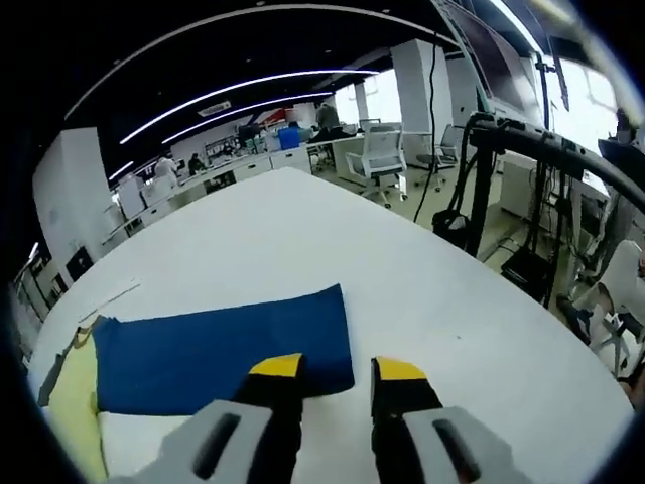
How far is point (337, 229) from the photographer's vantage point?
0.314m

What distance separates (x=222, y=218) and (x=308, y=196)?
0.233 metres

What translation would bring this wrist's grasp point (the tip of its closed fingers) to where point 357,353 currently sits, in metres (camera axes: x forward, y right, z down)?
(0.020, 0.006, 0.017)

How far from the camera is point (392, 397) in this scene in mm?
69

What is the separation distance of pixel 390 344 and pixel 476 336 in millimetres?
71

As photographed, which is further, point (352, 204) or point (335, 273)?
point (352, 204)

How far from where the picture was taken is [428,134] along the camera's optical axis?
2.711m

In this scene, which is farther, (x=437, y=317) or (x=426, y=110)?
(x=426, y=110)

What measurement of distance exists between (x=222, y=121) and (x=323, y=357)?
6.588 meters

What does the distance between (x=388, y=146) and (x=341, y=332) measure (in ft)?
7.147

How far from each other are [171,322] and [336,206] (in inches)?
13.15

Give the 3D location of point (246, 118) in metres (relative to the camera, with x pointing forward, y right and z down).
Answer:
(4.745, -2.512, -3.960)

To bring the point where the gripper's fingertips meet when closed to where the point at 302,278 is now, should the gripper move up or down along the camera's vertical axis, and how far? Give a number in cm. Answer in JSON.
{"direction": "up", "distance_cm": 3.2}

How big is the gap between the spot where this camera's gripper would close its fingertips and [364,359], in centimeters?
2.6

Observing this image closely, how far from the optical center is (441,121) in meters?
2.781

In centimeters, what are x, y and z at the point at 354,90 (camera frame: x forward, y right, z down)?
(425.4, 50.9, -433.1)

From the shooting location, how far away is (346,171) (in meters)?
3.058

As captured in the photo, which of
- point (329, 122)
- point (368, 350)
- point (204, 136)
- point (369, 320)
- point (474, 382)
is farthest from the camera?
point (204, 136)

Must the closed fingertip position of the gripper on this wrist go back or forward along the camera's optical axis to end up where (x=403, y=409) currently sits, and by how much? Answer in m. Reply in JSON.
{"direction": "back", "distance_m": 0.068}

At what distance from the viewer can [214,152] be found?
4.653 meters

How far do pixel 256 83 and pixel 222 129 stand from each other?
1.720 m

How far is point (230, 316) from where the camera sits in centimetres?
19.8

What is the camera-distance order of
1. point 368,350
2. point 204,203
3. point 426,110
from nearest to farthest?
point 368,350 → point 204,203 → point 426,110

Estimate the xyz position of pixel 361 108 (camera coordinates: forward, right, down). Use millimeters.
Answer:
(4386, 673, -3754)

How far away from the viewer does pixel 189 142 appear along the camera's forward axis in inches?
170.27

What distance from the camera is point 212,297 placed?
22.9 centimetres

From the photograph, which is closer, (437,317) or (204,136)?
(437,317)
